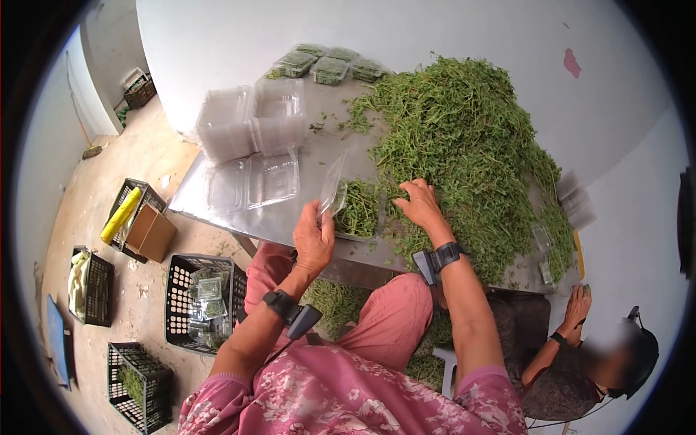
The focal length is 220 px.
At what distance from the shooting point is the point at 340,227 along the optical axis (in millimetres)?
415

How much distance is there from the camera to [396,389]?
0.240 metres

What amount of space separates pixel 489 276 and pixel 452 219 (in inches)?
6.83

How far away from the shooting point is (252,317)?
31.0 cm

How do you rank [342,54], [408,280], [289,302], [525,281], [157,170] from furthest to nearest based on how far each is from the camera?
1. [157,170]
2. [342,54]
3. [525,281]
4. [408,280]
5. [289,302]

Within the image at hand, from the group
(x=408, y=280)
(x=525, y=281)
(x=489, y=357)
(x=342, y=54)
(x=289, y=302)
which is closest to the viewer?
(x=489, y=357)

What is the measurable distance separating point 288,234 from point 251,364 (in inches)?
10.18

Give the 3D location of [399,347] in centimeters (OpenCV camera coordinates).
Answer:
(8.7, 24.8, 39.2)

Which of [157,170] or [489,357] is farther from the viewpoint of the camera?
[157,170]

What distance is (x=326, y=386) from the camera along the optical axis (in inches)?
9.01

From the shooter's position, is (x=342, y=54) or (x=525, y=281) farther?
(x=342, y=54)

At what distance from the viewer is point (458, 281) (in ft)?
1.157

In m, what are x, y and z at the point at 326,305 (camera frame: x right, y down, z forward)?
(-0.156, 0.426, 1.110)

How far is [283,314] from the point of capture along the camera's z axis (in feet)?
1.095

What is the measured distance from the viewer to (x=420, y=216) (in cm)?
41.4

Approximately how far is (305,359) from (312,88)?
747mm

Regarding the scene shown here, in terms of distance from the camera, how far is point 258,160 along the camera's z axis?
467mm

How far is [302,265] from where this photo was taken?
14.76 inches

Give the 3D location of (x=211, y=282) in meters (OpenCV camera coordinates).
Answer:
(-0.701, 0.286, 0.891)

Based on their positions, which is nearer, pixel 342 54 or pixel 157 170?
pixel 342 54

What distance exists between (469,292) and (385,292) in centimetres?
17.8

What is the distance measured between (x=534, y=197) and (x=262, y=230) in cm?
93.2

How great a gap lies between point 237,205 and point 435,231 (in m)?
0.392
